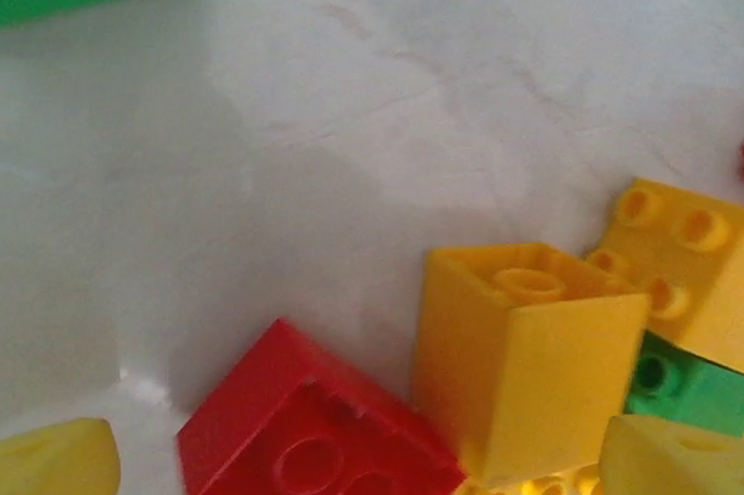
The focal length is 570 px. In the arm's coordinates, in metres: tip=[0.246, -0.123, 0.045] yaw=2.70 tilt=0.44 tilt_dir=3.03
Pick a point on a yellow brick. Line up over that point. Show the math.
Yellow brick: at (529, 339)
Going straight down, the gripper lands at: (334, 413)
Error right in the image ≈ 0.031 m
Error up in the image ≈ 0.014 m
Image right, in the arm's axes = (cos(yaw), sin(yaw)) = (cos(2.70), sin(2.70)) = (-0.904, 0.427)
Image up, in the arm's axes = (-sin(yaw), cos(yaw)) = (-0.427, -0.904)
Move = error right × image right + error up × image up = 0.031 × (-0.904, 0.427) + 0.014 × (-0.427, -0.904) = (-0.034, 0.001) m
Target = tip + move = (0.246, -0.123) + (-0.034, 0.001) = (0.212, -0.122) m
Length of the move = √((-0.034)² + 0.001²) = 0.034 m
Lined up already (within 0.02 m)? 0.034 ≥ 0.02, so no
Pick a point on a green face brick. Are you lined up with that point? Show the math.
Green face brick: at (680, 386)
Going straight down, the gripper lands at: (334, 413)
Error right in the image ≈ 0.077 m
Error up in the image ≈ -0.009 m, after correcting for the viewing angle (in raw pixels, the point is above the landing spot)
Image right, in the arm's axes = (cos(yaw), sin(yaw)) = (cos(2.70), sin(2.70)) = (-0.904, 0.427)
Image up, in the arm's axes = (-sin(yaw), cos(yaw)) = (-0.427, -0.904)
Move = error right × image right + error up × image up = 0.077 × (-0.904, 0.427) + (-0.009) × (-0.427, -0.904) = (-0.066, 0.041) m
Target = tip + move = (0.246, -0.123) + (-0.066, 0.041) = (0.180, -0.082) m
Length of the move = √((-0.066)² + 0.041²) = 0.078 m
Lined up (within 0.02 m)? 0.078 ≥ 0.02, so no
